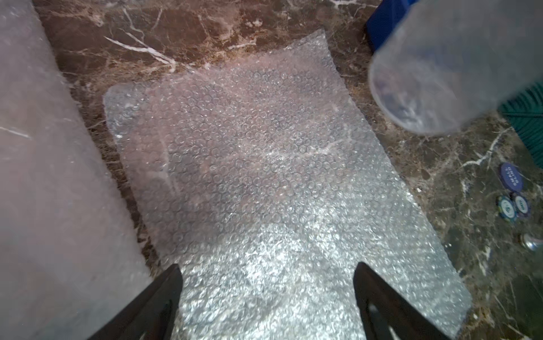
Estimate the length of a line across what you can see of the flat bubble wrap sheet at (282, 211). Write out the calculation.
True size ≈ 30.9 cm
Endpoints: (159, 257), (395, 170)
Size in the image = √((395 - 159)² + (257 - 170)²) = 252 px
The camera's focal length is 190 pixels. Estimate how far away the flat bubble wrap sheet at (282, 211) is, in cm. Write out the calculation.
Distance = focal length × true size / size in the image = 190 × 30.9 / 252 = 23.3 cm
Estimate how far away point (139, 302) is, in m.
0.069
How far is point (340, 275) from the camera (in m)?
0.215
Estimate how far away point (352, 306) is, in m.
0.209
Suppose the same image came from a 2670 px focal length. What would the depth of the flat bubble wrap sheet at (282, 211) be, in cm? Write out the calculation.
Distance = focal length × true size / size in the image = 2670 × 30.9 / 252 = 327.4 cm
